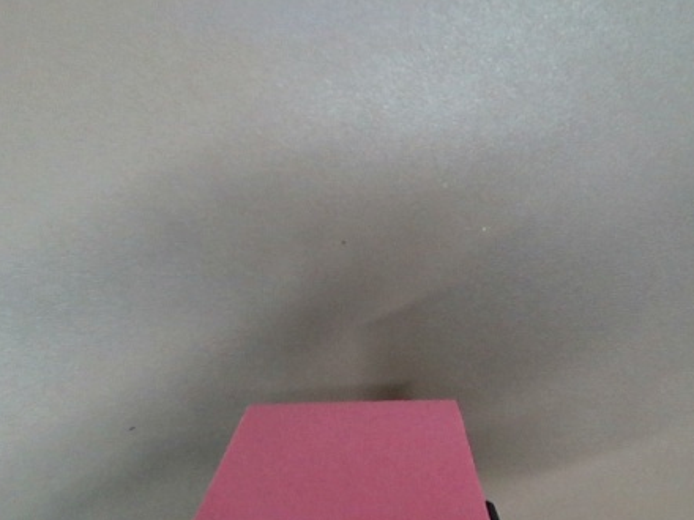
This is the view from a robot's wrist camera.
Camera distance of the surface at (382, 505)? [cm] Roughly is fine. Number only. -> 12
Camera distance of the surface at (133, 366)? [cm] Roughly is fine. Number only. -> 22
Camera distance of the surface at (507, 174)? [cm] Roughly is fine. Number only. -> 20
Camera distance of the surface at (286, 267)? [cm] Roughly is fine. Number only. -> 21
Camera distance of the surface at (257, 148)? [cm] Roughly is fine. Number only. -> 20
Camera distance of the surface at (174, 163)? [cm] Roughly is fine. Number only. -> 21
